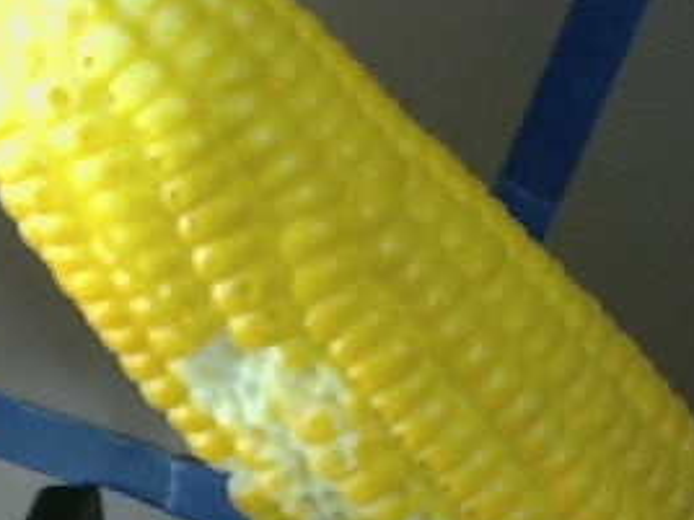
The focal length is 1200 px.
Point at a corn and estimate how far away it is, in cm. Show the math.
Pixel: (482, 479)
Opposite edges: (153, 403), (442, 148)
Size in pixels = sqrt((442 - 153)^2 + (403 - 148)^2) = 385 px
True size: about 4.4 cm
Depth = focal length * true size / size in pixels = 1200 * 4.4 / 385 = 13.7 cm
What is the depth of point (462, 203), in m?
0.14
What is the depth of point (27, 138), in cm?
12.7
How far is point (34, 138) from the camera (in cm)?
12.7
